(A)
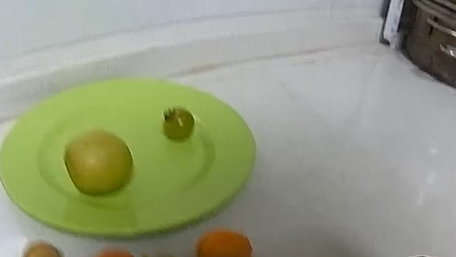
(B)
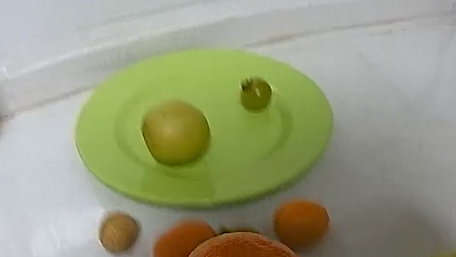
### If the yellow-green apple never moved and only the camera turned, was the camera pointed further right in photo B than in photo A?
no

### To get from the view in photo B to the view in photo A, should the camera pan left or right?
right

